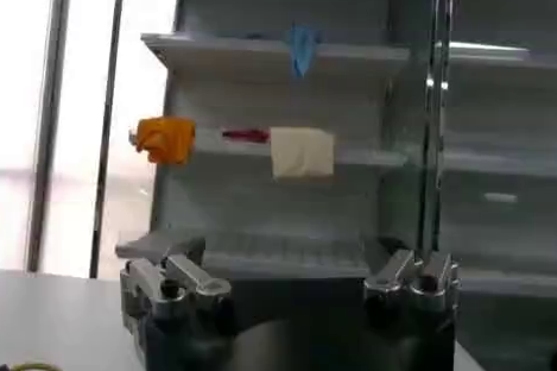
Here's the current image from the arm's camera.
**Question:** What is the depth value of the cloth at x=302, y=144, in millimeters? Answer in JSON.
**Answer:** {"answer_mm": 1231}

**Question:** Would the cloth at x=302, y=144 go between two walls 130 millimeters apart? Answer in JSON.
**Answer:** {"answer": false}

